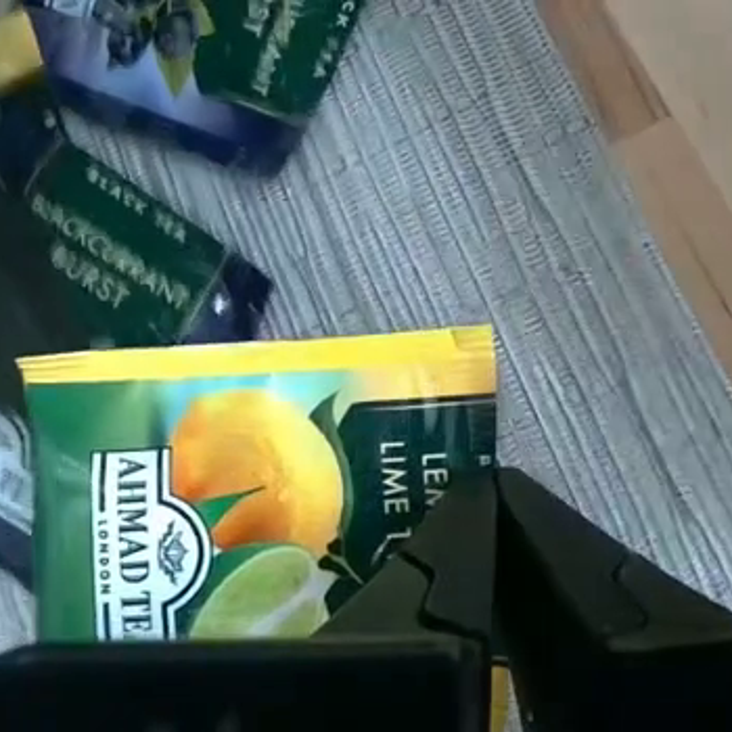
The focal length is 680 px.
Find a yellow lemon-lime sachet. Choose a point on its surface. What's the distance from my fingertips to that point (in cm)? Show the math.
Where the fingertips would meet: pixel (501, 495), depth ≈ 10.9 cm
Yellow lemon-lime sachet: pixel (245, 463), depth ≈ 10.1 cm
Ahead = object depth - fingertip depth = 10.1 - 10.9 = -0.8 cm
Right of the fingertips ≈ -3.9 cm
Down from the fingertips ≈ -0.6 cm
Distance = √(ahead² + right² + down²) = √((-0.8)² + (-3.9)² + (-0.6)²) = 4.0 cm
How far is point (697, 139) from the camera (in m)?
0.102
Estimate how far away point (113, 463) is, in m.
0.103
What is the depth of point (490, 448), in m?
0.099
